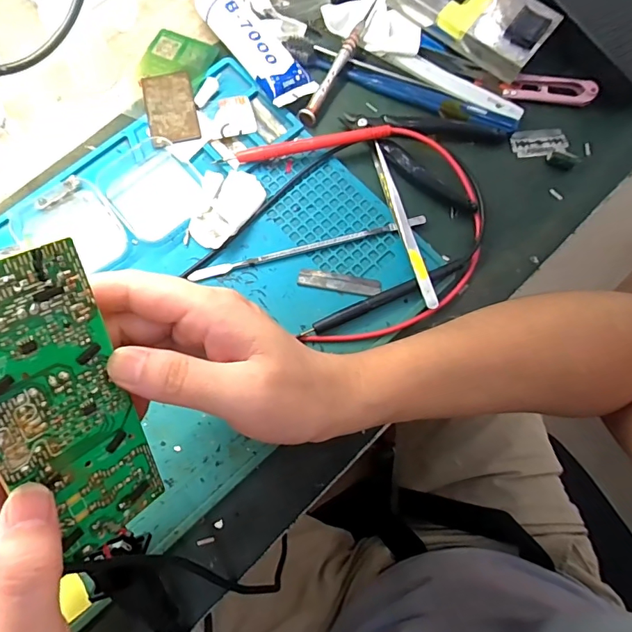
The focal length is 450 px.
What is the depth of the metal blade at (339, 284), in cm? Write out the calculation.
Edges: (298, 275), (381, 290)
Physical span across the view ≈ 5.8 cm
Span in pixels = √((381 - 298)² + (290 - 275)²) = 84 px
Distance from the camera = focal length · physical span / span in pixels = 450 · 5.8 / 84 = 31.1 cm
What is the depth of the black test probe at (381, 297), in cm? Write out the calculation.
Edges: (308, 332), (469, 260)
Physical span across the view ≈ 11.9 cm
Span in pixels = √((469 - 308)² + (332 - 260)²) = 176 px
Distance from the camera = focal length · physical span / span in pixels = 450 · 11.9 / 176 = 30.4 cm
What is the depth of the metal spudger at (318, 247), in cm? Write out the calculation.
Edges: (187, 278), (426, 218)
Physical span across the view ≈ 17.3 cm
Span in pixels = √((426 - 187)² + (278 - 218)²) = 246 px
Distance from the camera = focal length · physical span / span in pixels = 450 · 17.3 / 246 = 31.6 cm
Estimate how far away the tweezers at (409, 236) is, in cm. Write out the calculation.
Edges: (374, 143), (435, 308)
Physical span across the view ≈ 12.5 cm
Span in pixels = √((435 - 374)² + (308 - 143)²) = 176 px
Distance from the camera = focal length · physical span / span in pixels = 450 · 12.5 / 176 = 32.0 cm
